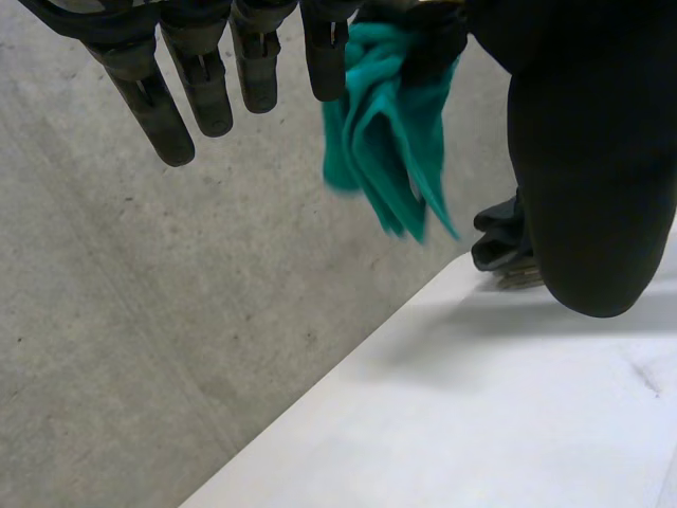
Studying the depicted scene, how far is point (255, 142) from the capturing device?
0.764 m

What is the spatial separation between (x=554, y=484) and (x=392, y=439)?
0.612ft

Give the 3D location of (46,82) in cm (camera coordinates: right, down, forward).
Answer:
(-42.9, -25.7, 60.1)

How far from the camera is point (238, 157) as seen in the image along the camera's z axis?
29.18 inches

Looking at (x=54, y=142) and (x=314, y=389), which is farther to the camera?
(x=314, y=389)

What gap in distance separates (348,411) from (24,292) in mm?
463

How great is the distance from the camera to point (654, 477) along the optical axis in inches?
10.70

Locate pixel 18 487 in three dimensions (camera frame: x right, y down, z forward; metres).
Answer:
(-0.398, 0.285, 0.512)

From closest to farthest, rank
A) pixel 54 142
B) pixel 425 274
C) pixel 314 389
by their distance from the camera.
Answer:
pixel 54 142, pixel 314 389, pixel 425 274

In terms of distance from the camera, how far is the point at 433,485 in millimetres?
365

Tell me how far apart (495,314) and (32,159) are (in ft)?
2.267

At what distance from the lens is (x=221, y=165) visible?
0.722m

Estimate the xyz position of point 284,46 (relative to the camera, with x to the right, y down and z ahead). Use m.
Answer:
(-0.112, -0.427, 0.833)

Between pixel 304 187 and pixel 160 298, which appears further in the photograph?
pixel 304 187

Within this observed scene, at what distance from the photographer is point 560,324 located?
0.484 m

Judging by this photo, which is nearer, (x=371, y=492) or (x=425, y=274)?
(x=371, y=492)

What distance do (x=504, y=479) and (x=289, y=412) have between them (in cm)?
42.9

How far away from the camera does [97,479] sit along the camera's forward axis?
0.554m

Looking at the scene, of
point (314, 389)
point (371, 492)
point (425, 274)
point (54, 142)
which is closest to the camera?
point (371, 492)

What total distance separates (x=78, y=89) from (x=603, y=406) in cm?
77.5

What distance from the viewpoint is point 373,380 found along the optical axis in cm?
61.9

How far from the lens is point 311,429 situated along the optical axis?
1.927 ft

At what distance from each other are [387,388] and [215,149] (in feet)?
1.600
